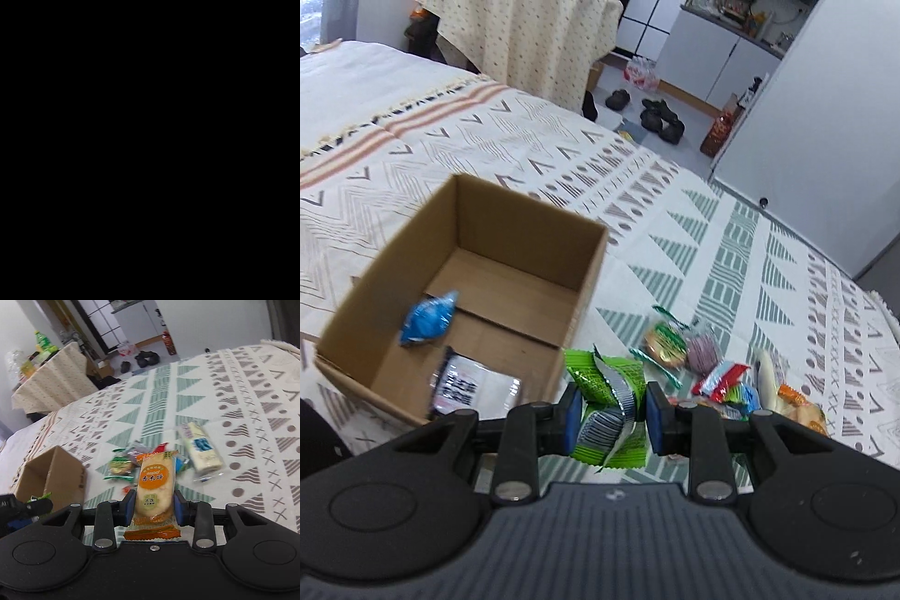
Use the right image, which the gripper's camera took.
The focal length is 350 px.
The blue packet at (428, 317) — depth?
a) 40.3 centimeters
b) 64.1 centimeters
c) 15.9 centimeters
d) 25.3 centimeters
d)

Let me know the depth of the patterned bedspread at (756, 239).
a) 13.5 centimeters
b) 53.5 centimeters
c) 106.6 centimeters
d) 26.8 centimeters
b)

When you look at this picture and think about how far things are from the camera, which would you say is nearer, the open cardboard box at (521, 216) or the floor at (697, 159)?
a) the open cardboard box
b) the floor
a)

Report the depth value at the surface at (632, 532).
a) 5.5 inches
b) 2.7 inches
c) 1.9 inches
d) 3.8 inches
c)

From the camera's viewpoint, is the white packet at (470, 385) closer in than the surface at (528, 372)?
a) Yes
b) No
a)

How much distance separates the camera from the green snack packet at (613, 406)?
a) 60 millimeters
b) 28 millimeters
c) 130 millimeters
c)

